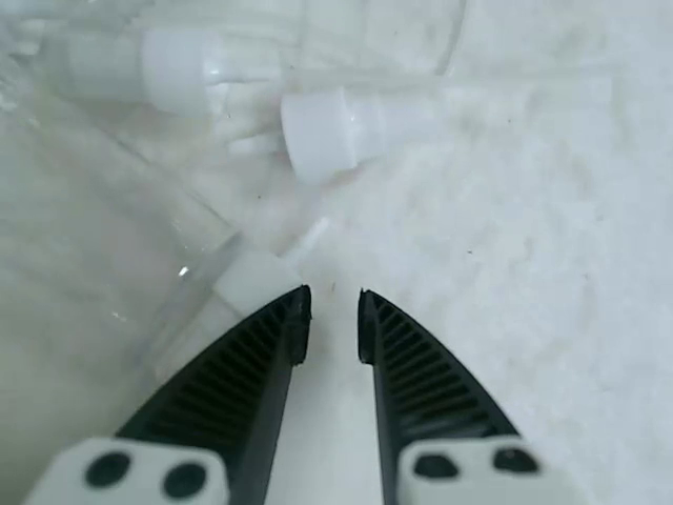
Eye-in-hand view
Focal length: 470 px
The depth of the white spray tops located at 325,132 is 12.9 centimetres.
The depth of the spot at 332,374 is 14.1 centimetres.
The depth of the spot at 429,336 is 11.5 centimetres.
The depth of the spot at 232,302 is 13.8 centimetres.
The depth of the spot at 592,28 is 15.1 centimetres.
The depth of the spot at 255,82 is 14.3 centimetres.
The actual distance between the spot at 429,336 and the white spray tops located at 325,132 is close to 6.1 centimetres.
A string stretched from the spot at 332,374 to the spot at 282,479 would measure 3.3 centimetres.
